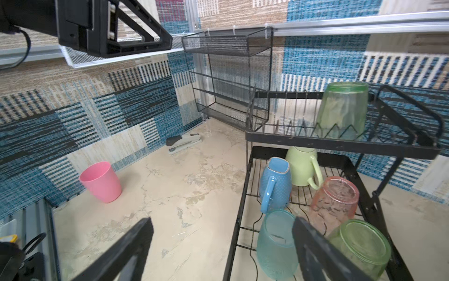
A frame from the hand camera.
Query: After turning the picture upside down, would the translucent pink tumbler at (x=335, y=202) end up nearer the top edge than the translucent teal tumbler at (x=275, y=245)?
Result: No
Query: If the image were rotated by four quarter turns, would the translucent green tumbler at (x=361, y=245) sit on the right or left?
Result: Right
Query: As the camera sees it, are both 'the gripper isn't right of the translucent green tumbler at (x=361, y=245)' and 'the translucent green tumbler at (x=361, y=245) isn't left of the gripper' true?
Result: Yes
Query: If an object sitting exactly at the photo's centre swapped places with the translucent pink tumbler at (x=335, y=202), which way would the translucent pink tumbler at (x=335, y=202) move, right or left?
Result: Left
